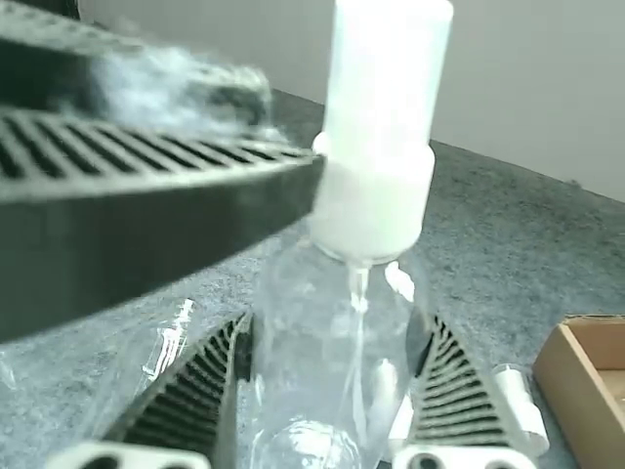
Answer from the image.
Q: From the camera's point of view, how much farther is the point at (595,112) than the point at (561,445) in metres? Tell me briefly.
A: About 0.181 meters further away.
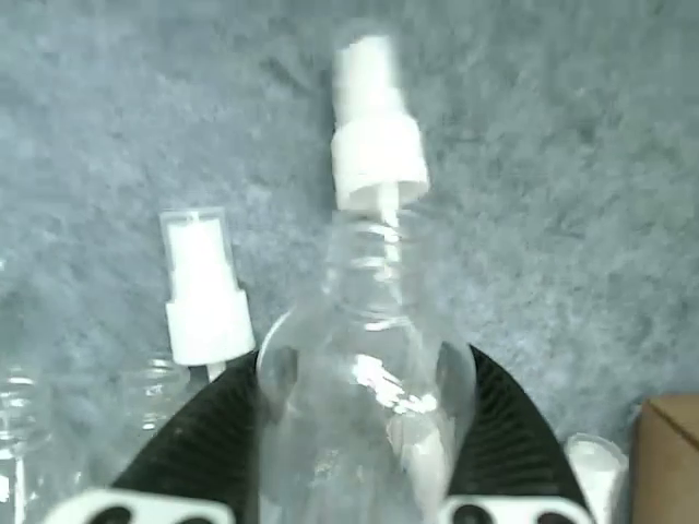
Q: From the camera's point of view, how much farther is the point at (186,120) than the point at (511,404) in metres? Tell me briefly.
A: About 0.034 meters further away.
